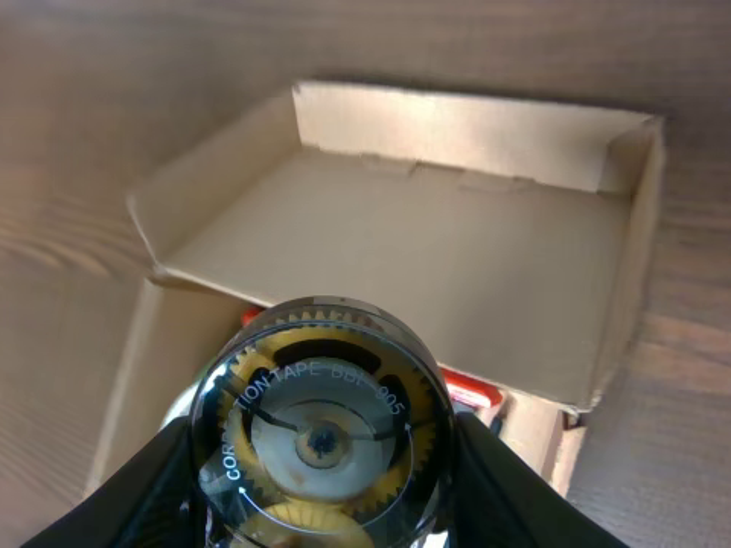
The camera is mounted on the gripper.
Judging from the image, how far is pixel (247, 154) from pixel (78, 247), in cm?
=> 21 cm
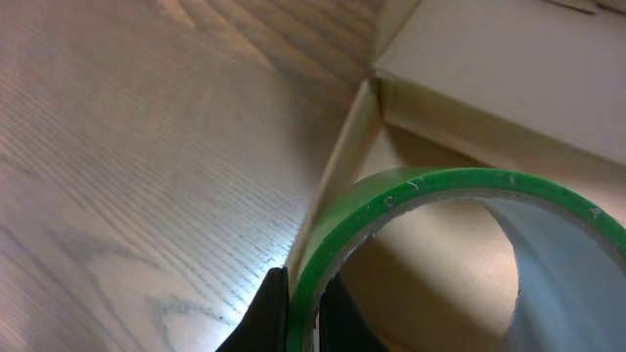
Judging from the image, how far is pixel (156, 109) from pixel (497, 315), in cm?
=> 29 cm
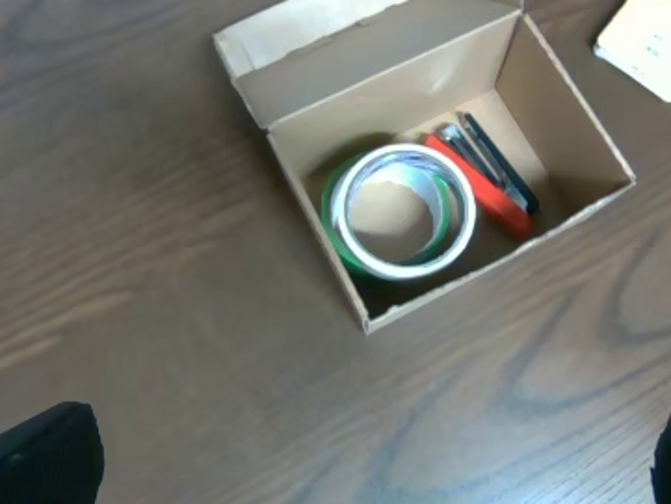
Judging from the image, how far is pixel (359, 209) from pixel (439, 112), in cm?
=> 10 cm
